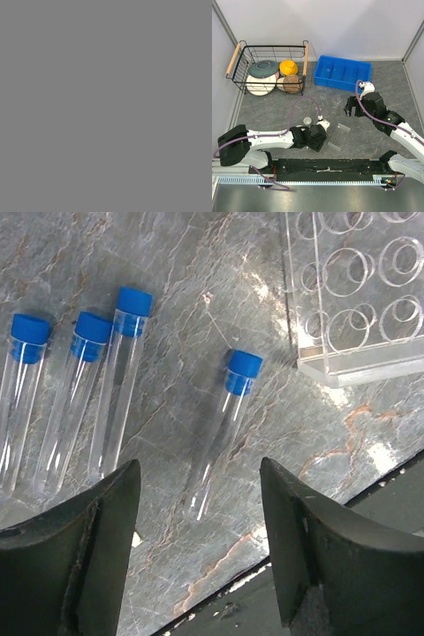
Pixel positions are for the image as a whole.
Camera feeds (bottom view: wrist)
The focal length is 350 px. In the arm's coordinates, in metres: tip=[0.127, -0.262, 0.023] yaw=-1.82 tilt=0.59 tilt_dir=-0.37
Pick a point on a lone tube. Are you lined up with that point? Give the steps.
Lone tube: at (225, 429)
Spot straight below the gripper: (197, 455)
Offset right in the picture ≈ 0.013 m
Offset up in the picture ≈ 0.013 m
Picture right, in the arm's axes = (cos(yaw), sin(yaw)) = (cos(-1.82), sin(-1.82)) = (-0.247, -0.969)
Picture up, in the arm's axes = (-sin(yaw), cos(yaw)) = (0.969, -0.247)
Move = offset right × picture right + offset up × picture up = 0.013 × (-0.247, -0.969) + 0.013 × (0.969, -0.247) = (0.009, -0.016) m
Target = tip + move = (0.127, -0.262) + (0.009, -0.016) = (0.136, -0.278) m
Length of the move = √(0.009² + (-0.016)²) = 0.018 m
Lined up (within 0.02 m)? 0.018 < 0.02, so yes
